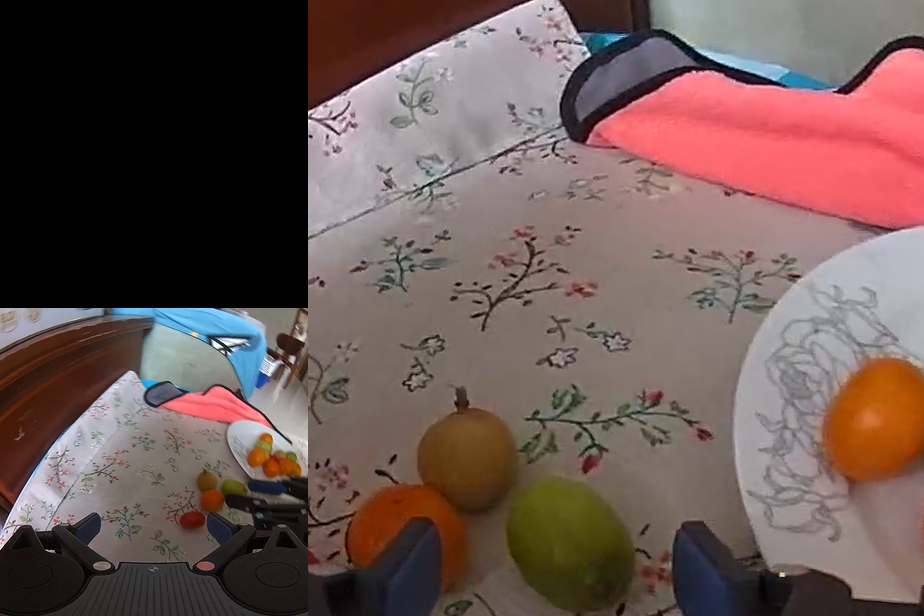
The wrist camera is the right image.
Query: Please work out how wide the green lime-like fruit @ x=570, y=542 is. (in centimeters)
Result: ~3.1 centimeters
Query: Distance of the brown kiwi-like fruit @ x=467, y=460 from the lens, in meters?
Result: ~0.197 meters
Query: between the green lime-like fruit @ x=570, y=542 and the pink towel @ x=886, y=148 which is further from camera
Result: the pink towel
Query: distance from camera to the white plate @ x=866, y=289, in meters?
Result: ~0.232 meters
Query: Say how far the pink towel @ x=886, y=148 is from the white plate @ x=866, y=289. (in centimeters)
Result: ~7.9 centimeters
